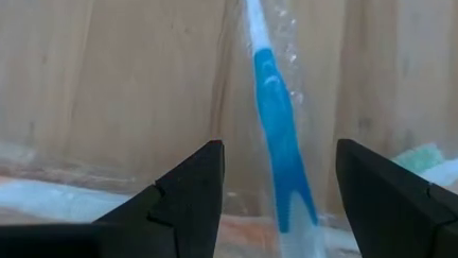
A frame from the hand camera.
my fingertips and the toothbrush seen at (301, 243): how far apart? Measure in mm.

39 millimeters

